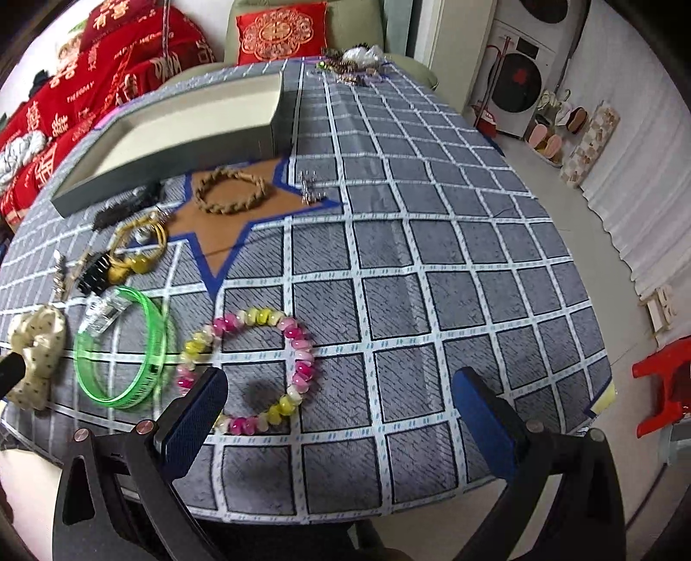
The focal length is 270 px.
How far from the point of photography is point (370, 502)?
0.314ft

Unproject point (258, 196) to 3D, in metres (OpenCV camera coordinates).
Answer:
(-0.058, -0.071, 0.178)

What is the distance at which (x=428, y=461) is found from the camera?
0.106 metres

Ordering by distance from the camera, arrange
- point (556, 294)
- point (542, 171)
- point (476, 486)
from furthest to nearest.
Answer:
1. point (542, 171)
2. point (556, 294)
3. point (476, 486)

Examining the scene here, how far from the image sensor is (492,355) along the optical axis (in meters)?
0.134

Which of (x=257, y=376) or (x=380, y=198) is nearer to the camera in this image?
(x=257, y=376)

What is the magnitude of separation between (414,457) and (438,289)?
96mm

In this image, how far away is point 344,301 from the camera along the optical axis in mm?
146

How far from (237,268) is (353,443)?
0.118 metres

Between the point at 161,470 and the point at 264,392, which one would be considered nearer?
the point at 161,470

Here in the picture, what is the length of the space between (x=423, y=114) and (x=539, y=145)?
1991mm

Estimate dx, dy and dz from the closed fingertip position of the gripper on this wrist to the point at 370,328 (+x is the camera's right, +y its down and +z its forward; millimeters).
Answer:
(16, -19, 11)

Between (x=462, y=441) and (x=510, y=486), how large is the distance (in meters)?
0.075

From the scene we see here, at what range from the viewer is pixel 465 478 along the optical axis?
0.327ft

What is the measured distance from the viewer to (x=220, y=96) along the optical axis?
286mm

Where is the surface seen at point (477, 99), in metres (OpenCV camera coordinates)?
(0.836, -1.177, 1.107)

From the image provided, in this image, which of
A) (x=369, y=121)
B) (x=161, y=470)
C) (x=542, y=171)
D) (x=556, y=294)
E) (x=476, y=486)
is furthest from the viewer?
(x=542, y=171)

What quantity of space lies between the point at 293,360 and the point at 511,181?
0.877 ft

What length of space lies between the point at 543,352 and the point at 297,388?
155 millimetres

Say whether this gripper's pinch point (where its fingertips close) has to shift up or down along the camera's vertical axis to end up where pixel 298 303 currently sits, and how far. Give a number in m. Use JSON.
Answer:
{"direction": "up", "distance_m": 0.032}

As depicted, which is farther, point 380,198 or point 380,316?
point 380,198

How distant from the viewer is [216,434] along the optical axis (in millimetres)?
110

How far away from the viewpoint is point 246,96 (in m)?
0.293

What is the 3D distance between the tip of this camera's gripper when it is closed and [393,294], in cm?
5.2

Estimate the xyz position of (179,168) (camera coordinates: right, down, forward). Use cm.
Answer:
(-14.5, -11.7, 19.2)

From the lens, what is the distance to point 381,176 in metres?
0.199

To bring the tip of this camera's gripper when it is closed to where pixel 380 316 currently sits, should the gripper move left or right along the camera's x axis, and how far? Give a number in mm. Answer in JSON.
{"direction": "right", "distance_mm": 22}
